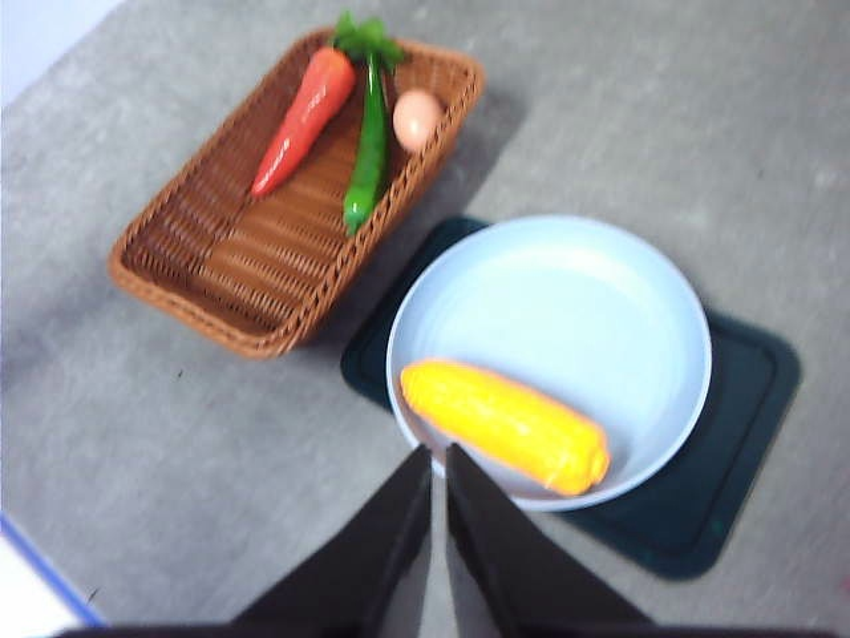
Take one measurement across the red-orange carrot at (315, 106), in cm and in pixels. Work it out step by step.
True size: about 12.6 cm
Edge pixels: (277, 186), (342, 52)
Size in pixels = sqrt((342 - 277)^2 + (186 - 52)^2) = 149 px
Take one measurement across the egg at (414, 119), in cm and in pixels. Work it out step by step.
True size: about 5.2 cm
Edge pixels: (401, 146), (428, 91)
Size in pixels = sqrt((428 - 401)^2 + (146 - 91)^2) = 61 px
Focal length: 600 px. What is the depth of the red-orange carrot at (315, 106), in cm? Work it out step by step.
Distance from the camera = focal length * true size / size in pixels = 600 * 12.6 / 149 = 50.7 cm
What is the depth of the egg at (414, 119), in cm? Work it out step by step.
Distance from the camera = focal length * true size / size in pixels = 600 * 5.2 / 61 = 51.1 cm
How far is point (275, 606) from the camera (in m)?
0.07
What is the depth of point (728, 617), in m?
0.31
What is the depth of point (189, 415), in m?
0.45
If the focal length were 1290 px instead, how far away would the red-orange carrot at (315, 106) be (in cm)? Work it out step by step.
Distance from the camera = focal length * true size / size in pixels = 1290 * 12.6 / 149 = 109.1 cm
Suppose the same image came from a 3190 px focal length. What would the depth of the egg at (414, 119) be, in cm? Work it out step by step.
Distance from the camera = focal length * true size / size in pixels = 3190 * 5.2 / 61 = 271.9 cm
